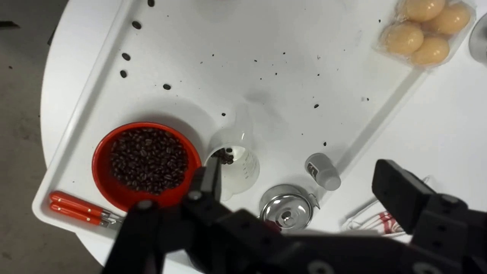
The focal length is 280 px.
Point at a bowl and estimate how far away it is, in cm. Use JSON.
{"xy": [99, 167], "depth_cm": 41.6}
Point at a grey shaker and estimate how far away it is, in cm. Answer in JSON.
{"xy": [322, 171], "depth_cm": 45.1}
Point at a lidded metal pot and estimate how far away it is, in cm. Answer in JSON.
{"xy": [285, 209], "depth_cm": 49.2}
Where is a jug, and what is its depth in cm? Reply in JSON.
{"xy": [237, 173], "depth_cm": 49.9}
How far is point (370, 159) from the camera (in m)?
0.526
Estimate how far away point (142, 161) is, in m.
0.448
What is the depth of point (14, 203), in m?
1.380
